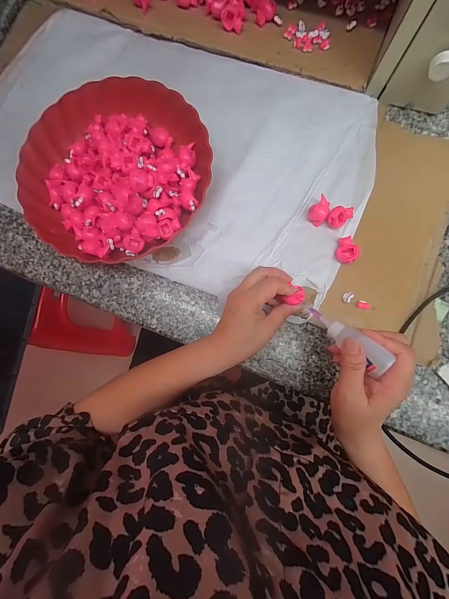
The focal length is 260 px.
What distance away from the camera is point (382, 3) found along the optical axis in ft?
1.238

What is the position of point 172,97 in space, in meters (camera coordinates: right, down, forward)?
(-0.067, -0.260, 0.341)

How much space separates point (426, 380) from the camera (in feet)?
1.082

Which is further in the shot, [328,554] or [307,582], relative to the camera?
[328,554]

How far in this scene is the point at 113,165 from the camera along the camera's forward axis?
309mm

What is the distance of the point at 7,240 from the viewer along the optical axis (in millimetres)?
378

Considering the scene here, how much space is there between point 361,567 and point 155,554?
142 mm

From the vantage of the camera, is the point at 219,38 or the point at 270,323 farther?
the point at 219,38

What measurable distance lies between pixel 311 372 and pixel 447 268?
0.741ft

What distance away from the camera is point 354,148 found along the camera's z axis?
1.167 ft

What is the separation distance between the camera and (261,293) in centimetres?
27.5

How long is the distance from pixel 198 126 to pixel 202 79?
0.111 meters

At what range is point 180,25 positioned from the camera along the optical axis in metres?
0.396

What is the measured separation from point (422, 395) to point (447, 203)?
0.256 metres

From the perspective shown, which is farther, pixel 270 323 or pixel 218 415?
pixel 270 323

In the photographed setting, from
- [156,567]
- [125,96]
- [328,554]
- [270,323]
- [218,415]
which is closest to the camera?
[156,567]

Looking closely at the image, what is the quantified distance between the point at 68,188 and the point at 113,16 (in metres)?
0.294

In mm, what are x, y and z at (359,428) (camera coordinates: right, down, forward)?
(131, 125, 256)

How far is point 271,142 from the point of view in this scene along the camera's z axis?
367 mm

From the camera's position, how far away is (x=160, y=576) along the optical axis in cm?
12.7

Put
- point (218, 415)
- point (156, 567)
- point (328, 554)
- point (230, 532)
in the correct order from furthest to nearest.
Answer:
1. point (218, 415)
2. point (328, 554)
3. point (230, 532)
4. point (156, 567)

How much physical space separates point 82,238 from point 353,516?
40.7 centimetres

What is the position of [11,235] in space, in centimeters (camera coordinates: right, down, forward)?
(-30.6, -9.2, 37.9)
